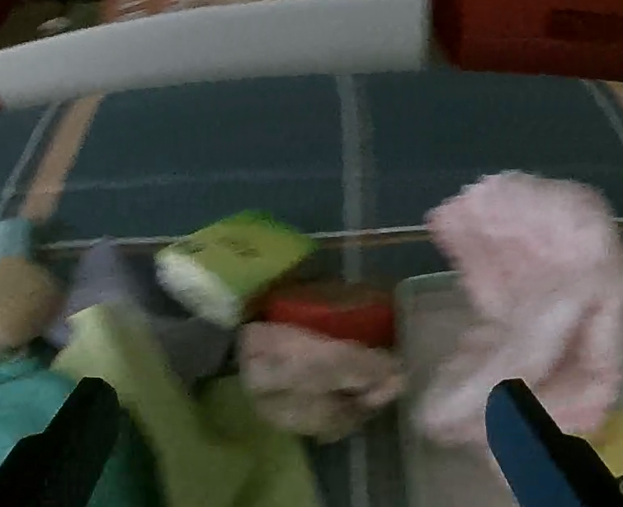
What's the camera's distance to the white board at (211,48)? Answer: 381 millimeters
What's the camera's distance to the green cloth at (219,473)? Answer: 179 millimeters
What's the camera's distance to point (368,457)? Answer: 203 millimeters
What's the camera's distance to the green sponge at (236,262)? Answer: 222 millimeters
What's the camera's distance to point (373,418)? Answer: 214 millimeters
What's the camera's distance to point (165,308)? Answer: 238 millimeters
